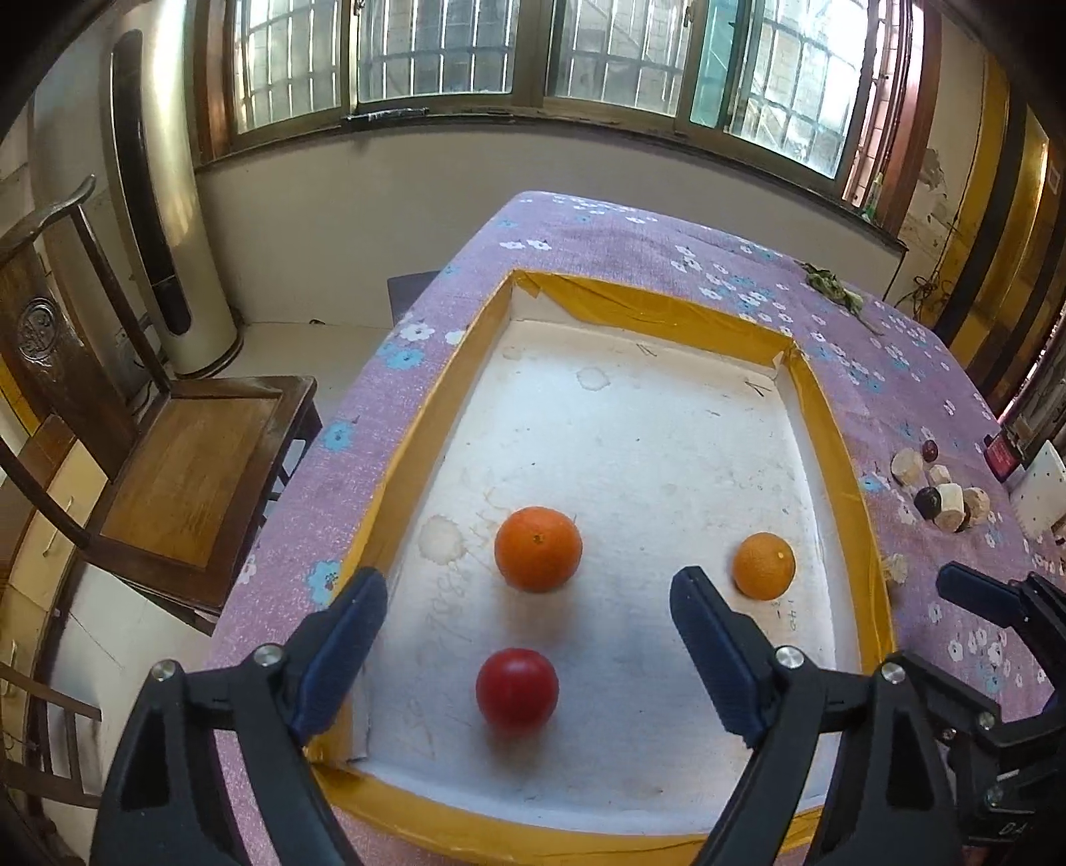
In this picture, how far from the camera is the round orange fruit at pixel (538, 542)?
15.3 cm.

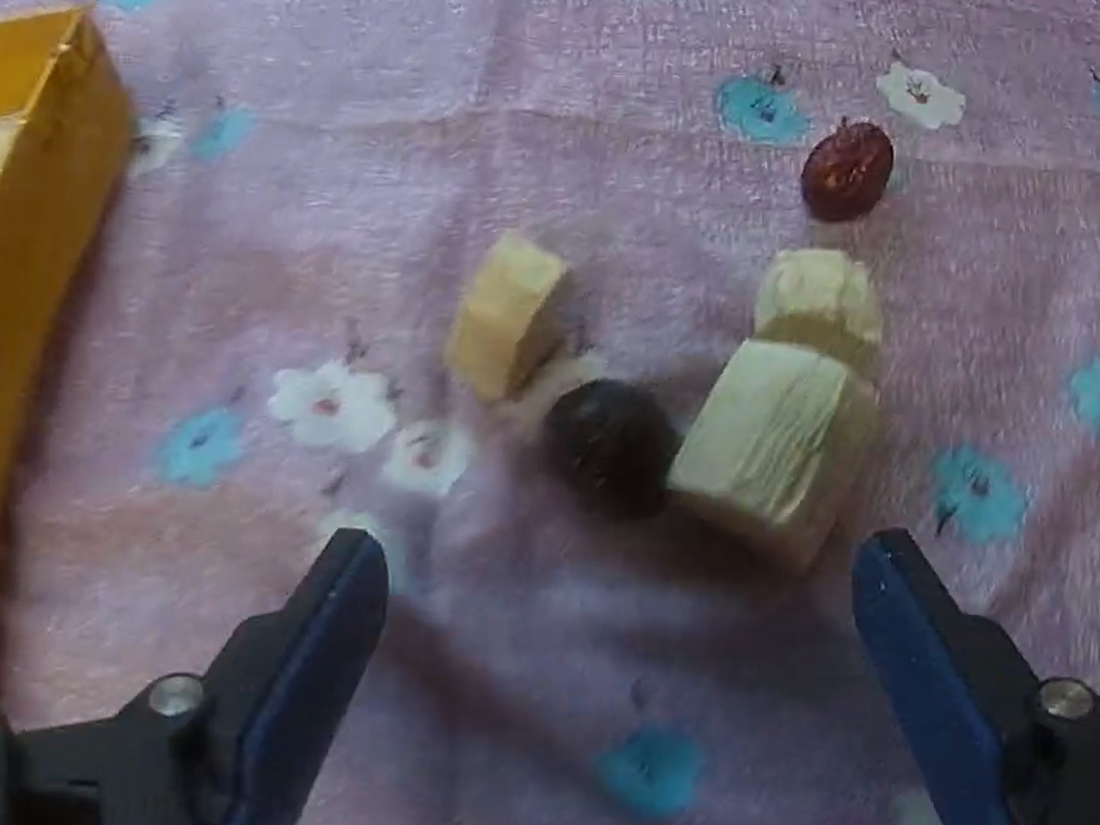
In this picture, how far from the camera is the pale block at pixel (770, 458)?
12.0 cm.

